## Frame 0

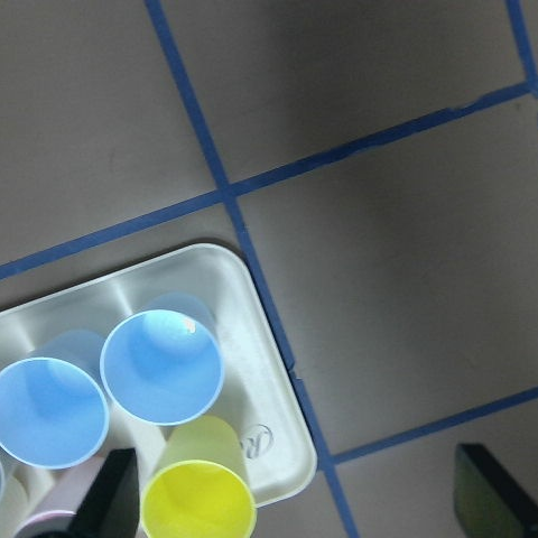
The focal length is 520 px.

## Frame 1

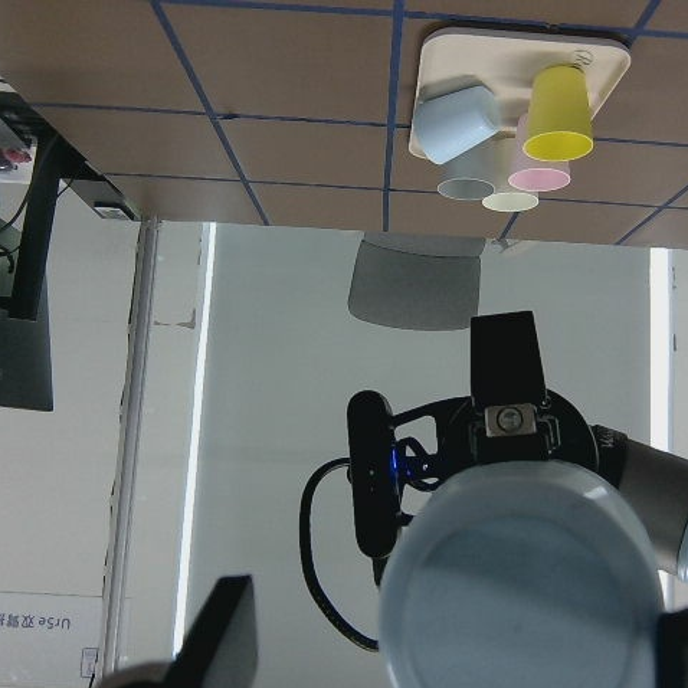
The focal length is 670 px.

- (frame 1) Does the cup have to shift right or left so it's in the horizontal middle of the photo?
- left
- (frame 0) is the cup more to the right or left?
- left
